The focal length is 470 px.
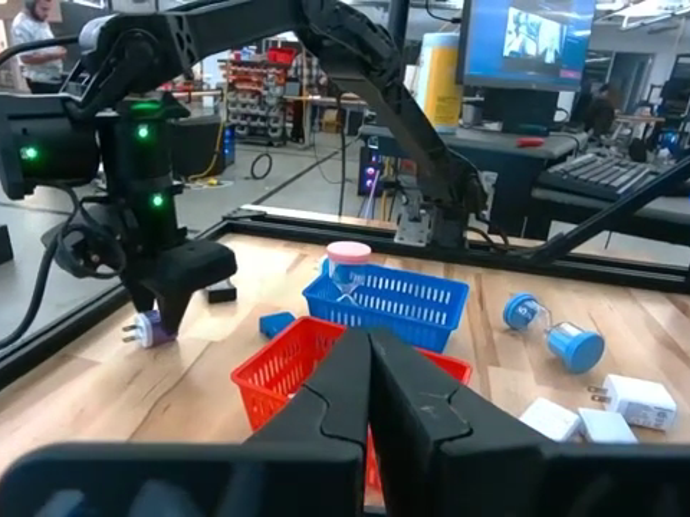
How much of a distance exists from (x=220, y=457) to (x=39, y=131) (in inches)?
15.04

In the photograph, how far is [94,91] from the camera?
345 mm

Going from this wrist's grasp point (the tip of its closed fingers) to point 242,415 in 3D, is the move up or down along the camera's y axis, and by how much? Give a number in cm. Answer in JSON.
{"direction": "down", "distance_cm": 10.7}

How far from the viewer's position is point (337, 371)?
0.079m

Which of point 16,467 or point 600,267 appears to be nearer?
point 16,467

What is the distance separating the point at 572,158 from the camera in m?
1.137

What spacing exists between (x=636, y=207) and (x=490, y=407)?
713 millimetres

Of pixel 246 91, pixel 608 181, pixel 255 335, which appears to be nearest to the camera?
pixel 255 335

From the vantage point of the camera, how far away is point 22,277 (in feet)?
7.803

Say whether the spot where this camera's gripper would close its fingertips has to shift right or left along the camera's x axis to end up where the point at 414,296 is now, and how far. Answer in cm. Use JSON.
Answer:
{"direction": "right", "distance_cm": 7.3}

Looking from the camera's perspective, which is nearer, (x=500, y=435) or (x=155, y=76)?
(x=500, y=435)

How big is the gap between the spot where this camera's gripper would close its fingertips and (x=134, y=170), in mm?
340

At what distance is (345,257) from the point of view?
0.450 meters

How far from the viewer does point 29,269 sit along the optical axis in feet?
8.181

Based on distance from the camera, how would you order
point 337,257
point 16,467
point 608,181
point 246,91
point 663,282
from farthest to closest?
point 246,91, point 608,181, point 663,282, point 337,257, point 16,467

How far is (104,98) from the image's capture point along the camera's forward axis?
0.349 m

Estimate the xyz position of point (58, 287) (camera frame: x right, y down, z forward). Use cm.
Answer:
(-146.5, 15.0, 229.5)

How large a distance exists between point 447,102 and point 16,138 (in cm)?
92.9

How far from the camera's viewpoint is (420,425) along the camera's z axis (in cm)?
6.5

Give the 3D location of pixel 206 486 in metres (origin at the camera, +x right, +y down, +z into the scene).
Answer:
(-0.010, 0.017, 0.034)

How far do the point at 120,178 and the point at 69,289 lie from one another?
227.3 cm

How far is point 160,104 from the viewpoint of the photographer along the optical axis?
38.5cm

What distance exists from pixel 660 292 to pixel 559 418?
17.11 inches

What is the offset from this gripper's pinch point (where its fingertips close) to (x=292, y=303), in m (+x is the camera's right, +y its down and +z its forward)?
(-0.069, 0.035, 0.452)

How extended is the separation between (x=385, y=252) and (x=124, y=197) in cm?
44.2

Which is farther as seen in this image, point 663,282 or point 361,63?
point 663,282

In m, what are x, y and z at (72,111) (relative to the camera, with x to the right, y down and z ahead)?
(-0.208, -0.113, 0.345)
